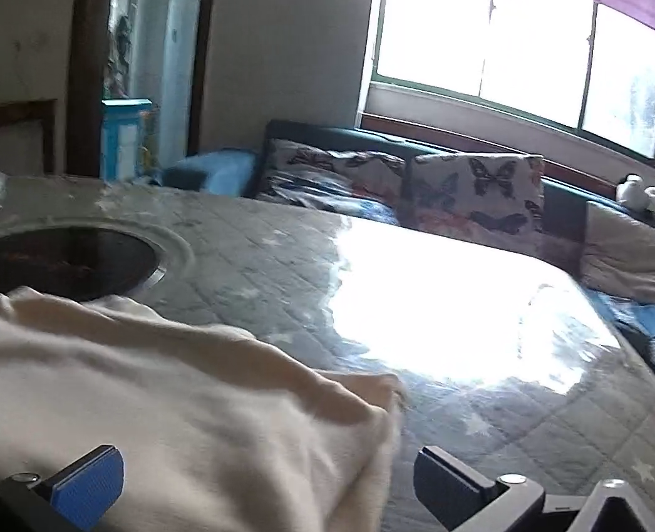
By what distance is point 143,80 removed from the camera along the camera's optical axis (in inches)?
160.35

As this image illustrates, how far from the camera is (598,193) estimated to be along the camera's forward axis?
7.646ft

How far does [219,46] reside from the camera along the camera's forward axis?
2.098 meters

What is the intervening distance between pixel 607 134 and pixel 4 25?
389.1 cm

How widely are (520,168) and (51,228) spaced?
1.889m

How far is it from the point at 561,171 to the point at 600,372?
239.4 cm

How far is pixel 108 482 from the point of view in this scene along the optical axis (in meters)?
0.099

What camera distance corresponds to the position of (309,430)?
19.5 cm

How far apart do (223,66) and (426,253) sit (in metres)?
1.957

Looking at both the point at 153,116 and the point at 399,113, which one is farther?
the point at 153,116

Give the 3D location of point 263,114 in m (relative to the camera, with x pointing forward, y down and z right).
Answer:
(2.185, -0.756, -0.294)

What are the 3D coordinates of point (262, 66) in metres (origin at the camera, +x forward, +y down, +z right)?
(2.115, -0.991, -0.292)

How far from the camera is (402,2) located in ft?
8.427

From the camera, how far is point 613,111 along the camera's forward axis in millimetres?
2541

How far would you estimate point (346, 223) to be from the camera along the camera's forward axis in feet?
2.058

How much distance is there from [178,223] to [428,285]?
0.951ft

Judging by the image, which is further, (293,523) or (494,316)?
(494,316)

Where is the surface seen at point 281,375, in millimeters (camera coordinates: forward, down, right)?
(228, 55, -23)

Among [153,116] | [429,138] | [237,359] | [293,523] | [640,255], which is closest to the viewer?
[293,523]

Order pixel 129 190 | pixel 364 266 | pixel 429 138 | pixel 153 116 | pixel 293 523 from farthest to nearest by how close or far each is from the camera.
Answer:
1. pixel 153 116
2. pixel 429 138
3. pixel 129 190
4. pixel 364 266
5. pixel 293 523

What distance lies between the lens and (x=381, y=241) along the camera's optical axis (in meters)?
0.575

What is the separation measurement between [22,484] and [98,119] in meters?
2.893

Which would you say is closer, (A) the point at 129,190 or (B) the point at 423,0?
(A) the point at 129,190
